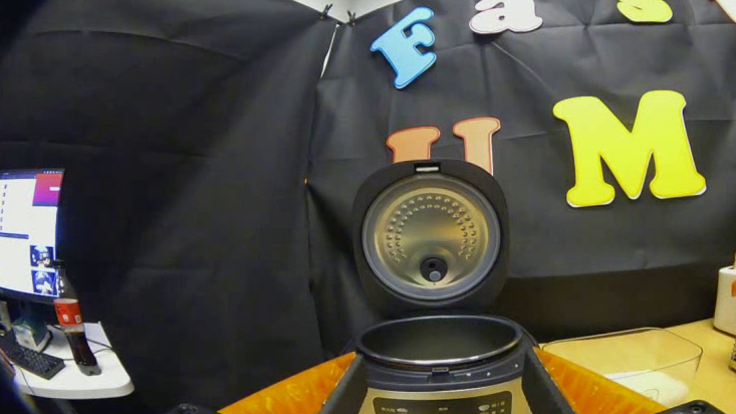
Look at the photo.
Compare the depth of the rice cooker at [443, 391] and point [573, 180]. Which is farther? point [573, 180]
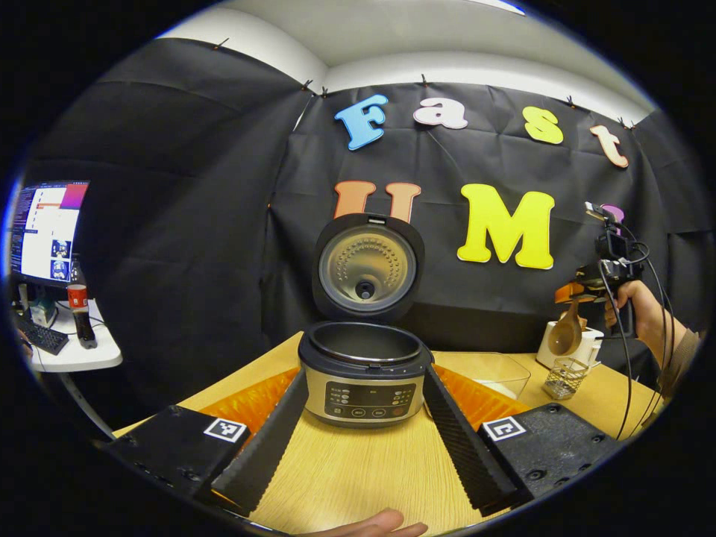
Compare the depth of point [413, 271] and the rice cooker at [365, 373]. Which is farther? point [413, 271]
